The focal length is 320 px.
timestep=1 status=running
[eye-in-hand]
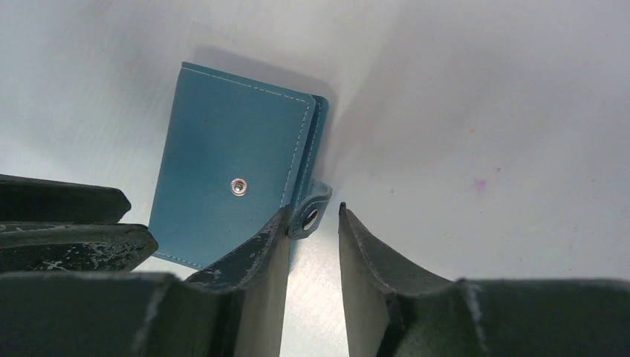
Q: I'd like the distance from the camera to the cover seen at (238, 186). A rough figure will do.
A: 16 centimetres
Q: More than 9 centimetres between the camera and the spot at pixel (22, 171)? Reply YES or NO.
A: YES
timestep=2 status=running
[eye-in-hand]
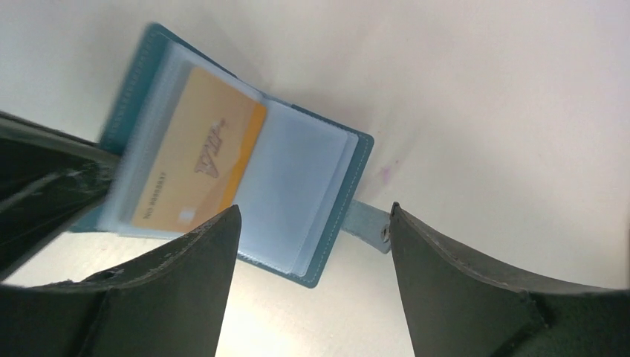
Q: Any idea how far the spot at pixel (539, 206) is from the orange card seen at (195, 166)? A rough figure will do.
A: 25 centimetres
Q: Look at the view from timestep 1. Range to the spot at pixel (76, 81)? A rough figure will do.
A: 18 centimetres
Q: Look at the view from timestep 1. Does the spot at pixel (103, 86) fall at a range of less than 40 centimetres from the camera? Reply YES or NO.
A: YES
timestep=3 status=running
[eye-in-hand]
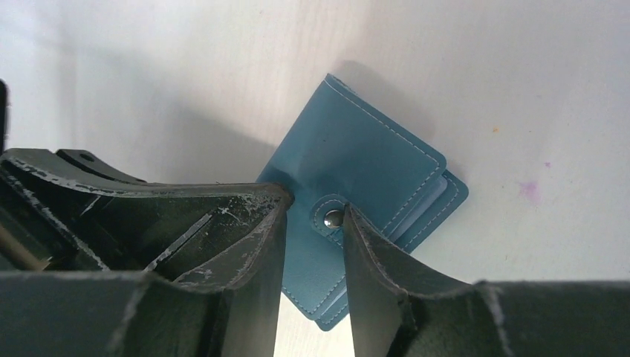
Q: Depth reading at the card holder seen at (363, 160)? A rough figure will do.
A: 14 centimetres
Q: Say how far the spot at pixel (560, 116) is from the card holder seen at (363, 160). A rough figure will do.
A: 8 centimetres
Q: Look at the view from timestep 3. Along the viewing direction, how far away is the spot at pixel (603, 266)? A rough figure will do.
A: 12 centimetres
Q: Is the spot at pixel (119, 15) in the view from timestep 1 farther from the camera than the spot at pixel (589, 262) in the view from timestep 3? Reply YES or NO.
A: YES
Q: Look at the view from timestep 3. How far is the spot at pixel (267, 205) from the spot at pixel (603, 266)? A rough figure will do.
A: 14 centimetres
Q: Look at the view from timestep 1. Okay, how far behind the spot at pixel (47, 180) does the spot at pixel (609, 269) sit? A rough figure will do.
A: 4 centimetres
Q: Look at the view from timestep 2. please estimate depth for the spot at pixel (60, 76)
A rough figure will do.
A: 18 centimetres
